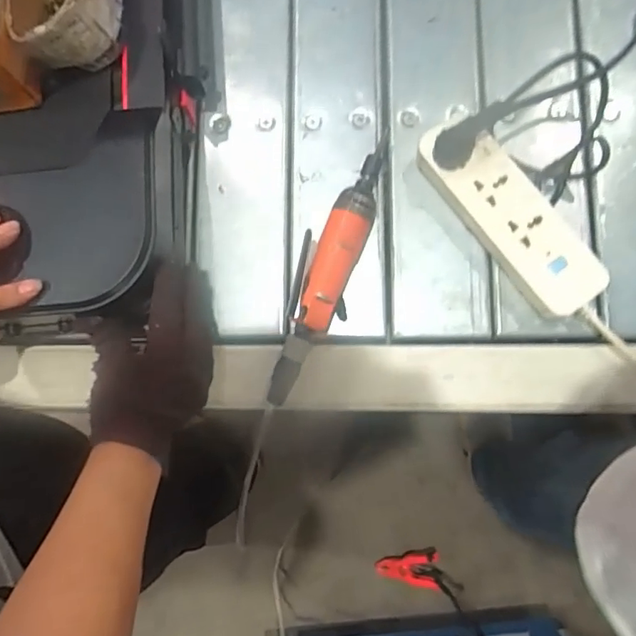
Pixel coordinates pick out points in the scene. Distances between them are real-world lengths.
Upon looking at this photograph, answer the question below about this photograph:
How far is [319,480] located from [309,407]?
743 millimetres

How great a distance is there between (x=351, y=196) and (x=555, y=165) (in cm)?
20.3

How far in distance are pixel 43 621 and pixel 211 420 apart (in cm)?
92.3

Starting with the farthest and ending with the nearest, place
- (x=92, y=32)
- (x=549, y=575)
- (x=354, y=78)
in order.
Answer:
1. (x=549, y=575)
2. (x=354, y=78)
3. (x=92, y=32)

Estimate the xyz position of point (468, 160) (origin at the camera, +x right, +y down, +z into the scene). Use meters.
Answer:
(0.139, -0.147, 0.485)

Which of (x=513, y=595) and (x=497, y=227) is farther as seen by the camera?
(x=513, y=595)

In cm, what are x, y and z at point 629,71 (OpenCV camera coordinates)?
(32.6, -25.8, 54.7)

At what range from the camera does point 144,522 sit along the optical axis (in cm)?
40.1

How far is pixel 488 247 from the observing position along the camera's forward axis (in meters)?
0.51

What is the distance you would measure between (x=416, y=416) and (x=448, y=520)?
242mm

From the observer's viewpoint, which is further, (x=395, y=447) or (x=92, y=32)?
(x=395, y=447)

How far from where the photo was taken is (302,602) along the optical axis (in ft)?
3.96

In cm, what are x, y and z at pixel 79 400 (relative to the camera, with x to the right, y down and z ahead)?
(-24.3, 8.4, 53.2)

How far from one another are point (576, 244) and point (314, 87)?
31.4cm

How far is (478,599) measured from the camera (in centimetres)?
115.5

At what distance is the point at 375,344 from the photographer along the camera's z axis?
516 mm

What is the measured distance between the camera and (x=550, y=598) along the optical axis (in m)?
1.14

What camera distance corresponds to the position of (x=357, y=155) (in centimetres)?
54.1

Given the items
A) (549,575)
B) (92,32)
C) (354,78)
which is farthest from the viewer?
(549,575)

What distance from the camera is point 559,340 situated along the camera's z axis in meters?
0.51

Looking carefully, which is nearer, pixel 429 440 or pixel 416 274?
pixel 416 274

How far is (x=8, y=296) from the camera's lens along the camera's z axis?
1.374ft

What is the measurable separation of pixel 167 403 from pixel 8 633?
18.7 centimetres
